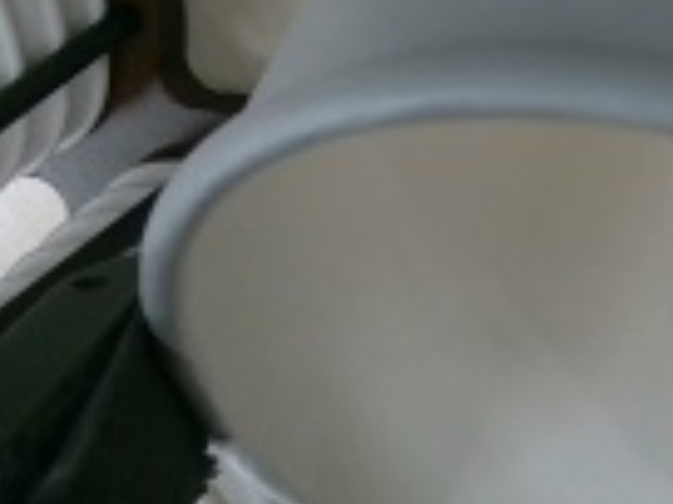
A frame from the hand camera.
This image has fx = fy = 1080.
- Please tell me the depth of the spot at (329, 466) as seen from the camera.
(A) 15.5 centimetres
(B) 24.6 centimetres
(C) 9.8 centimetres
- (C) 9.8 centimetres
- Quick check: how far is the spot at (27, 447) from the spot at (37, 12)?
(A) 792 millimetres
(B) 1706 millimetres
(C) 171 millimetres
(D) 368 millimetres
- (C) 171 millimetres
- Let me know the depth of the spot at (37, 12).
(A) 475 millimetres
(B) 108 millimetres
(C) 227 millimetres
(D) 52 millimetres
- (C) 227 millimetres
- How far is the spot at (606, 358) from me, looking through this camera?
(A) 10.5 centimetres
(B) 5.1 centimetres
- (A) 10.5 centimetres
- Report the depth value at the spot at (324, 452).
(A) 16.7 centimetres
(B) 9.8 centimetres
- (B) 9.8 centimetres
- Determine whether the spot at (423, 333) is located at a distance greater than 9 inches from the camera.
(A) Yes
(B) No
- (B) No
